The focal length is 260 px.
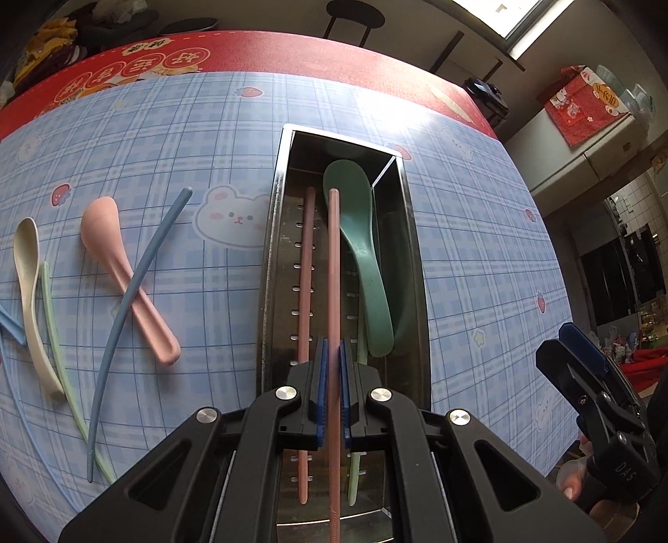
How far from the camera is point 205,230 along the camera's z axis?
0.159 m

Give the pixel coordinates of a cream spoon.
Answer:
(29, 293)

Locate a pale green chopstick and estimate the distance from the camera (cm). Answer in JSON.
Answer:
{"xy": [355, 480], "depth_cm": 13.0}

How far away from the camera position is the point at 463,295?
0.214 metres

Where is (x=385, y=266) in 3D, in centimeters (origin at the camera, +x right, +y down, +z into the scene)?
(3.9, -0.8, 18.5)

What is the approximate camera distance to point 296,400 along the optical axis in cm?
7.6

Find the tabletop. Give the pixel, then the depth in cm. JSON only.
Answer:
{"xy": [480, 234], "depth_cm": 25.3}

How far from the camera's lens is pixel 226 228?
0.542ft

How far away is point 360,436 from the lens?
6.2 cm

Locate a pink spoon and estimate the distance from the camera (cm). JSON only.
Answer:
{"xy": [125, 275], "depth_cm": 12.5}

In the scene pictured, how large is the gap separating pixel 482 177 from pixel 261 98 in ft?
1.000

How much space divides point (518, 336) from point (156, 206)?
0.365 metres

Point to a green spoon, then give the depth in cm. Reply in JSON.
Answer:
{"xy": [363, 258], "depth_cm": 16.7}

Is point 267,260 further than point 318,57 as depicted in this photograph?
No

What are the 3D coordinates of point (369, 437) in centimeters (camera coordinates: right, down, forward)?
(1.1, 4.5, 6.3)

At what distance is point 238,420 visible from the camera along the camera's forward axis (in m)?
0.070

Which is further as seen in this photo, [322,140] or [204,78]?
[204,78]

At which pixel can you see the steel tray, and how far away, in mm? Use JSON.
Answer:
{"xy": [271, 234], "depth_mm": 129}

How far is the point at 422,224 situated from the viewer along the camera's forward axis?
0.736ft

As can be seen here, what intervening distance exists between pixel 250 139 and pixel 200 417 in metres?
0.215

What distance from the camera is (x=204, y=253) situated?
155mm

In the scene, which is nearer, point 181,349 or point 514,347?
point 181,349
